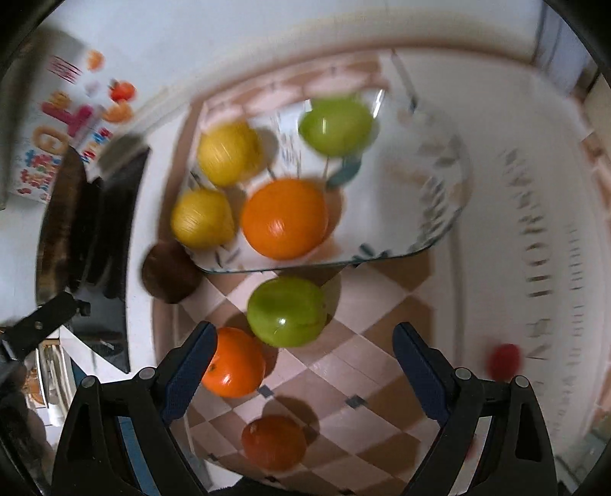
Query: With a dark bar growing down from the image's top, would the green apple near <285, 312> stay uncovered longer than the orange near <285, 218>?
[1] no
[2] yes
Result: 2
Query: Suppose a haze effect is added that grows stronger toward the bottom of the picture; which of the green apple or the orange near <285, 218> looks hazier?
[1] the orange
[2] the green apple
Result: 2
